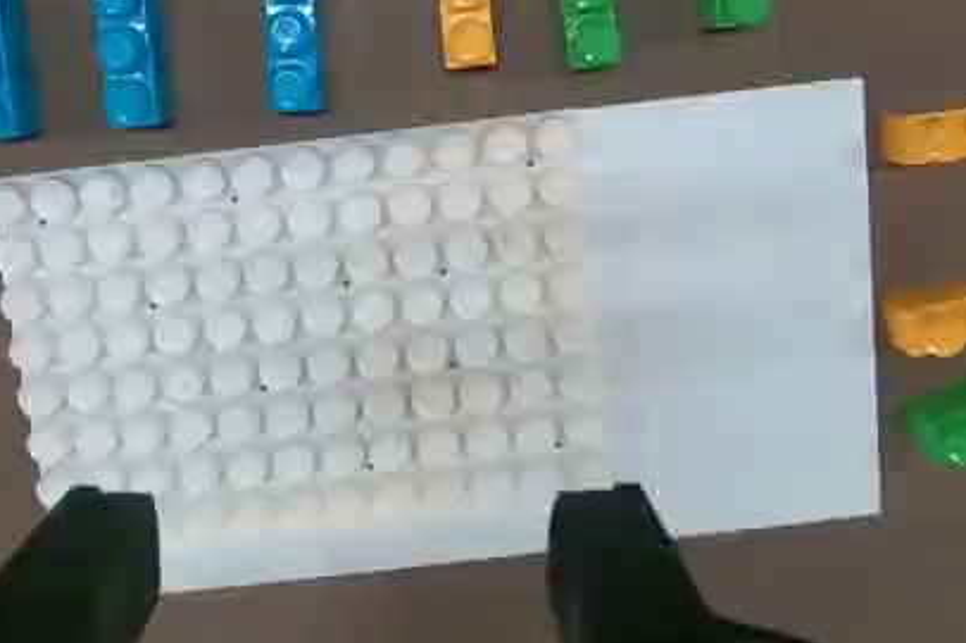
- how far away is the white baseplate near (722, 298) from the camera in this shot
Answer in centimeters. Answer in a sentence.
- From the lens, the white baseplate near (722, 298) is about 60.4 cm away.
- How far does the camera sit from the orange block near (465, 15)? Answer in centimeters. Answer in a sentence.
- The camera is separated from the orange block near (465, 15) by 54.7 cm.
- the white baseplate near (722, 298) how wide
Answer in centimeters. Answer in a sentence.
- The estimated width of the white baseplate near (722, 298) is 30.1 cm.
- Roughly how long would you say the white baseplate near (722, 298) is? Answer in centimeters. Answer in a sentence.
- Measured along its longest side, the white baseplate near (722, 298) is about 56.4 cm.
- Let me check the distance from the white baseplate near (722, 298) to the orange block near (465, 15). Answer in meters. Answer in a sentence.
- The direct distance between the white baseplate near (722, 298) and the orange block near (465, 15) works out to 0.251 m.
